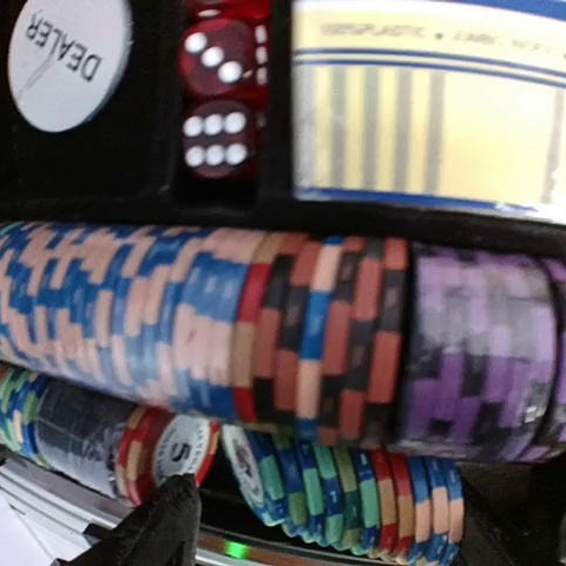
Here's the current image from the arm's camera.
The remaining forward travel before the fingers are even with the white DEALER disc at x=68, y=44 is 3.2cm.
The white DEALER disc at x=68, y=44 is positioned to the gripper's left.
